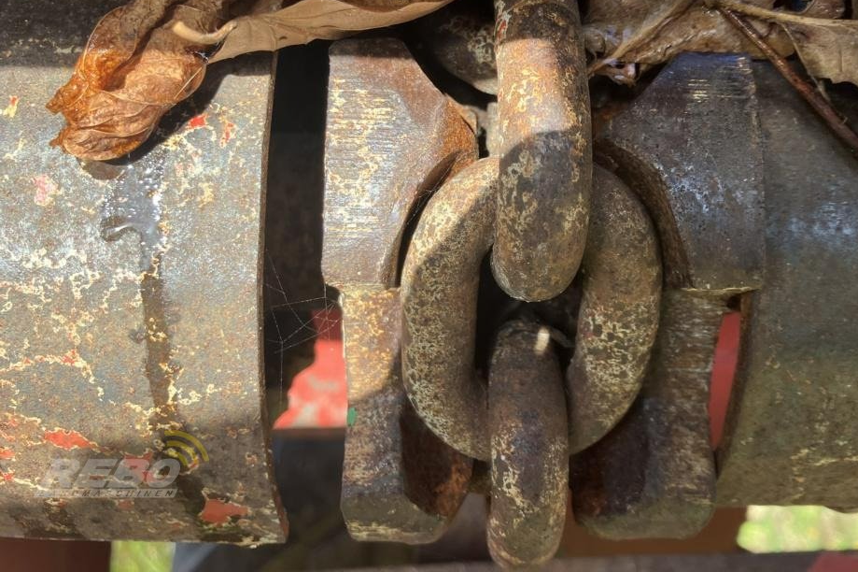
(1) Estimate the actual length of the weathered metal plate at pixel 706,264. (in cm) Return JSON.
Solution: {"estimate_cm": 9.2}
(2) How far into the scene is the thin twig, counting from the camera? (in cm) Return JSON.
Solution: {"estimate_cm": 19.7}
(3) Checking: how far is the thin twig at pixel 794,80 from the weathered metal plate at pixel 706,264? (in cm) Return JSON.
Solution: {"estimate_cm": 4.0}
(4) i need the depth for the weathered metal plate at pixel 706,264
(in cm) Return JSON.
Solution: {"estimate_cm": 19.0}
